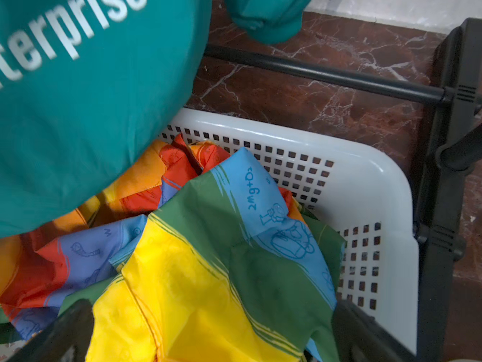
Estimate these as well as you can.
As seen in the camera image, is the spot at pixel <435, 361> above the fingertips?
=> no
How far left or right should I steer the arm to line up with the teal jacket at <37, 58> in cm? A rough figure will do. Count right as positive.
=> -11
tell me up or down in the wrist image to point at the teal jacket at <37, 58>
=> up
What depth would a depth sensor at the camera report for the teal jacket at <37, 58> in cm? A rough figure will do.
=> 15
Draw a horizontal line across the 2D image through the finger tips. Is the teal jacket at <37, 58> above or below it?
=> above
